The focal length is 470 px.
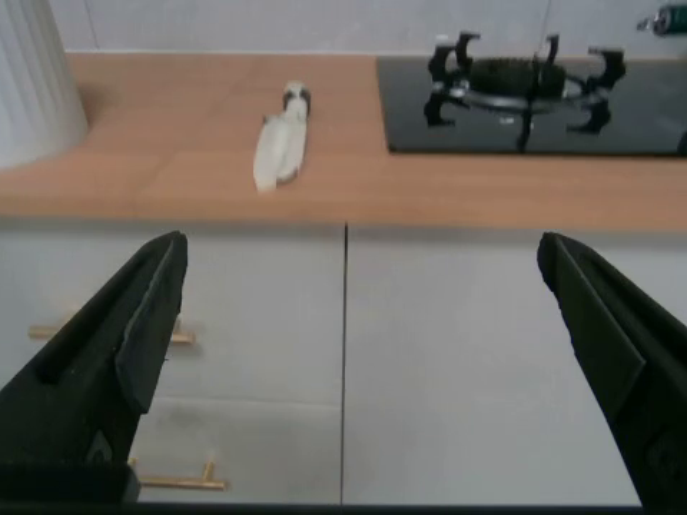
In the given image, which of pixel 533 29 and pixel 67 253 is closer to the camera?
pixel 67 253

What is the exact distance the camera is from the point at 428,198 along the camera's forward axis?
35.6 cm

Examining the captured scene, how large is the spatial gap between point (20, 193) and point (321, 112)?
0.29 metres

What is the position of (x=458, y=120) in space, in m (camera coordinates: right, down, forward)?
(0.117, -0.141, 0.478)

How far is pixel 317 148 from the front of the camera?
42.5cm

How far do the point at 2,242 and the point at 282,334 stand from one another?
25.7 centimetres

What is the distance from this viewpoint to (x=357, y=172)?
388 mm

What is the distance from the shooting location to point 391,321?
0.44m

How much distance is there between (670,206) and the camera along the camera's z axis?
14.34 inches

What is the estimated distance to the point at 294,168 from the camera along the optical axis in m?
0.37

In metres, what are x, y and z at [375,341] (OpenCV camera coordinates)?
(0.031, 0.083, 0.461)

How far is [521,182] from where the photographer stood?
0.38 metres

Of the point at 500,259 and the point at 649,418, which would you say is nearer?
the point at 649,418

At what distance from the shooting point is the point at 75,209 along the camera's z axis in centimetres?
35.1

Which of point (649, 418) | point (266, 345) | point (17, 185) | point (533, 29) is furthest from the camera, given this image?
point (533, 29)

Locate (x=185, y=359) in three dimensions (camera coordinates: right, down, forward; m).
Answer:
(-0.167, 0.108, 0.483)

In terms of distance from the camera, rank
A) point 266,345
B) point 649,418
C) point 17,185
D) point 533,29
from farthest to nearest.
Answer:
1. point 533,29
2. point 266,345
3. point 17,185
4. point 649,418

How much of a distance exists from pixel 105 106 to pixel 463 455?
2.001ft

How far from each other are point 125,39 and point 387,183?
0.74 m

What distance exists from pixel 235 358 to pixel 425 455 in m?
0.29

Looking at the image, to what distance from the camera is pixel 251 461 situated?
2.005 feet

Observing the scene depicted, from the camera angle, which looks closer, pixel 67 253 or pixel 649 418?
pixel 649 418

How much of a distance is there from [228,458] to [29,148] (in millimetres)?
438
